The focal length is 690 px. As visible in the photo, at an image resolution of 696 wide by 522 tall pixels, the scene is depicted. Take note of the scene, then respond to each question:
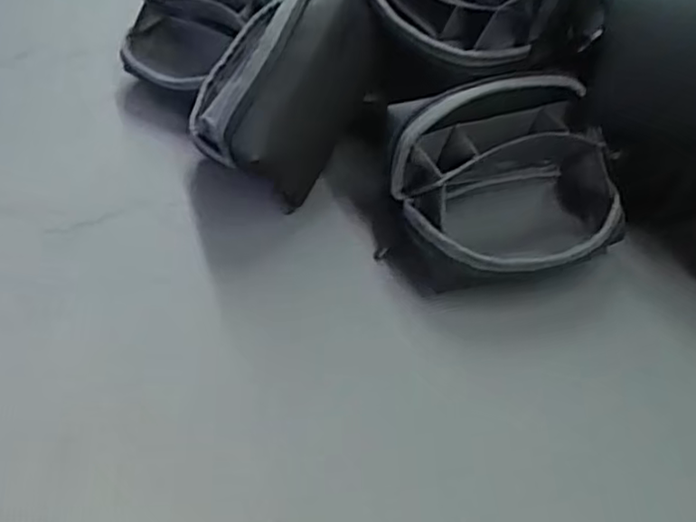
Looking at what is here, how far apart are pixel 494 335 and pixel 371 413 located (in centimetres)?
11.8

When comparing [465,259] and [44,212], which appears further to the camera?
[44,212]

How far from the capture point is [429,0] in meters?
0.53

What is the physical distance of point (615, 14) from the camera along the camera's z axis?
0.48 meters

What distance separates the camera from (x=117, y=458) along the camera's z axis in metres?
0.54

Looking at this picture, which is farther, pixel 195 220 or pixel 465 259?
pixel 195 220

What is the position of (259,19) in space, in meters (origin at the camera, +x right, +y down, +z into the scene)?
(-0.078, -0.213, 0.611)

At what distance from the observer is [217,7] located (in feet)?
2.30

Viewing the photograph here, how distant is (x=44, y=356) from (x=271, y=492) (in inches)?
8.14

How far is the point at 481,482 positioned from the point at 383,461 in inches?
3.09

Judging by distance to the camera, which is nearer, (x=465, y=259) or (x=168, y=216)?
(x=465, y=259)

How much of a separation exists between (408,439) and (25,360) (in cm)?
30.1

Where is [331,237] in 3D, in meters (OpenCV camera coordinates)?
(-0.013, -0.019, 0.551)

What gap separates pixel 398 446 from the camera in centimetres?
55.9

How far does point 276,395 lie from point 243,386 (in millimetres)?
27

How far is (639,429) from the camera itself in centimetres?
49.3

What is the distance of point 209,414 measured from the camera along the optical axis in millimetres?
558

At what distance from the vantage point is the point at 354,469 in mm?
562

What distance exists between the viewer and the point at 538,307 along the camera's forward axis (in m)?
0.52

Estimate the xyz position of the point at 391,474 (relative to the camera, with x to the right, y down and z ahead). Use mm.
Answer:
(35, 173, 559)

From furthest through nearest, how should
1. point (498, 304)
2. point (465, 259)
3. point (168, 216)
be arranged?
1. point (168, 216)
2. point (498, 304)
3. point (465, 259)

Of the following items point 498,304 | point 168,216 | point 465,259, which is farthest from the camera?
point 168,216

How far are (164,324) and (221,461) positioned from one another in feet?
0.40
